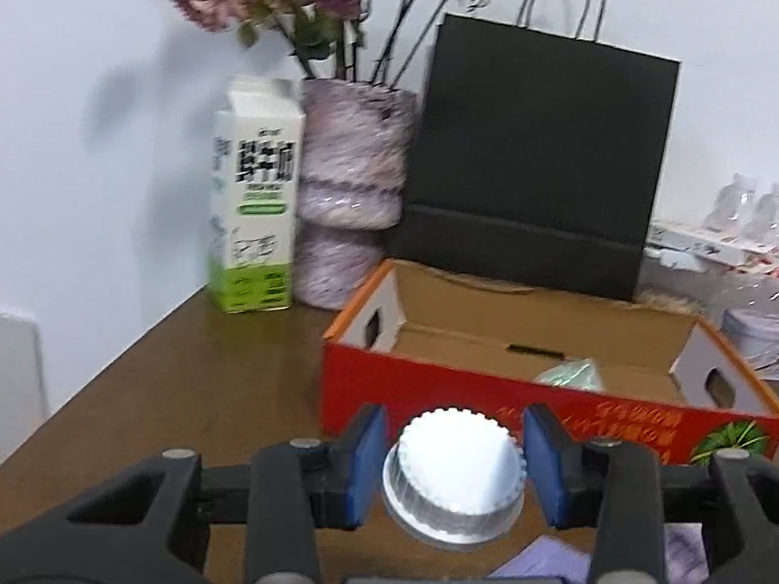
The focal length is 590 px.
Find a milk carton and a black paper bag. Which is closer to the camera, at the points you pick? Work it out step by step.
Milk carton: pixel (257, 138), depth ≈ 51.9 cm
Black paper bag: pixel (536, 155), depth ≈ 57.5 cm
Depths: 51.9 < 57.5
Answer: milk carton
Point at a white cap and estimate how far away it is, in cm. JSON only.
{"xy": [453, 477], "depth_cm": 13.7}
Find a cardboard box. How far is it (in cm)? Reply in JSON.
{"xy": [422, 339], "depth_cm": 57.3}
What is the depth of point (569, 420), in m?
0.360
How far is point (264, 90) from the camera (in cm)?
53.4
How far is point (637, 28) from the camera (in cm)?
64.1
